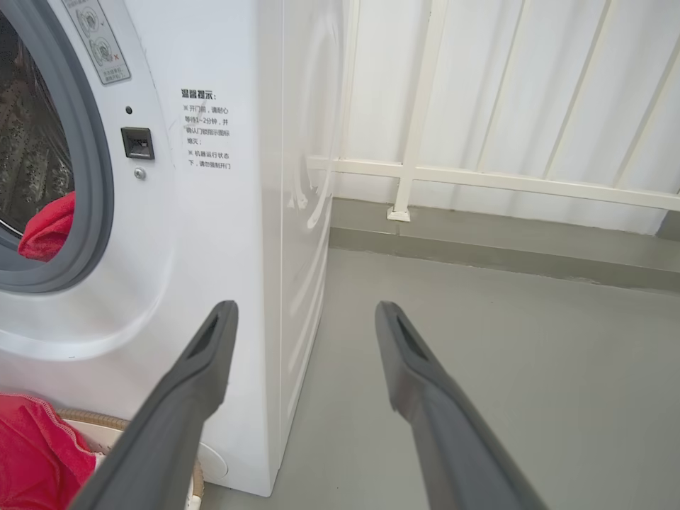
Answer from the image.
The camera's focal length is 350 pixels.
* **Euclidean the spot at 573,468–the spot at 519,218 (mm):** 913
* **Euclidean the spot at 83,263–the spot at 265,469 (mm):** 316
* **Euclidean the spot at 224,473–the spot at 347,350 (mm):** 372
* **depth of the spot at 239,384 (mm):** 323
